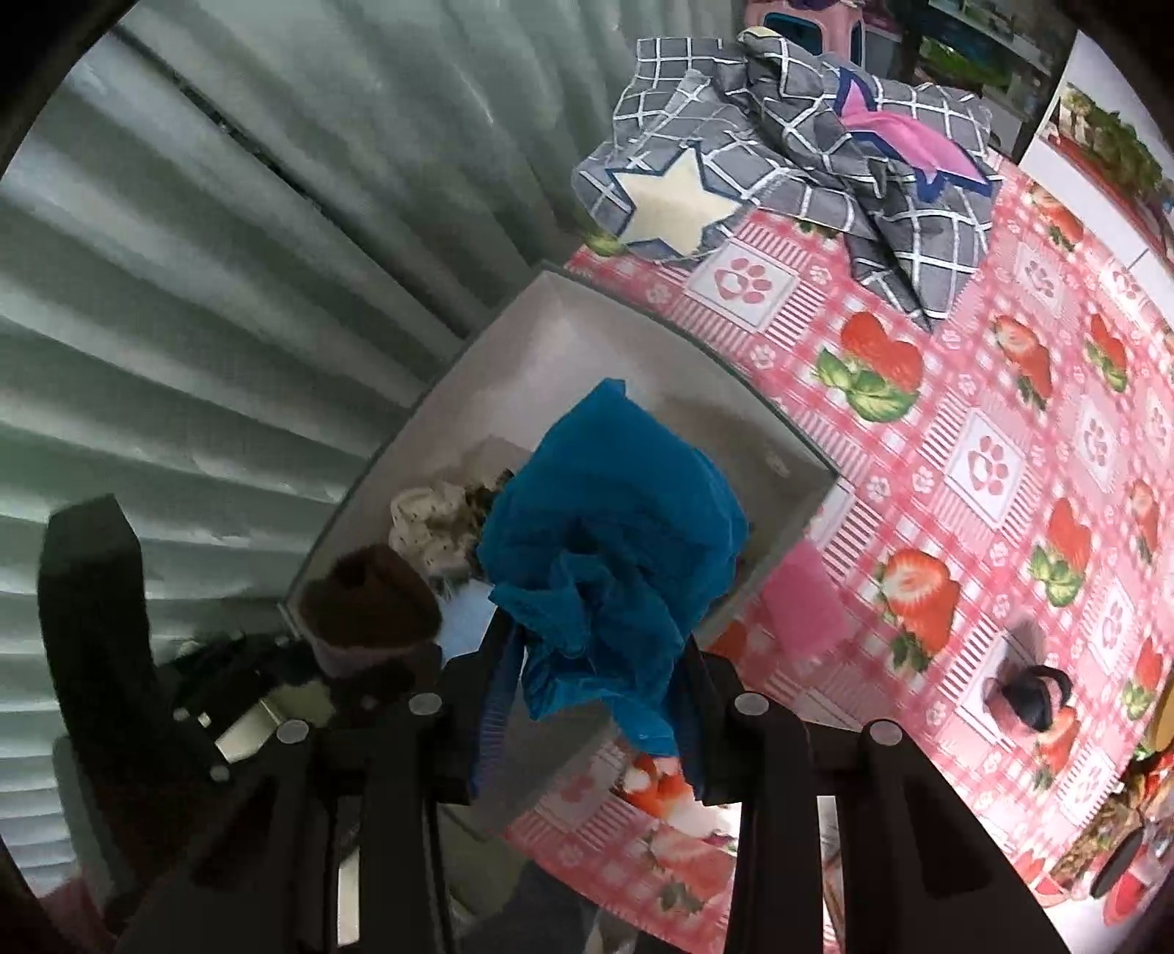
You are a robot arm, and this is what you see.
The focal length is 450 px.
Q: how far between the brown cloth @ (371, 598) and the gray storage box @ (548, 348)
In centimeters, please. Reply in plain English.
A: The distance is about 22 centimetres.
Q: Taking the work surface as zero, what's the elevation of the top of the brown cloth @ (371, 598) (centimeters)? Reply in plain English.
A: It reaches 18 centimetres.
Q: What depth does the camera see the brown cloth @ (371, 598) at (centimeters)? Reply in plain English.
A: 15 centimetres from the camera.
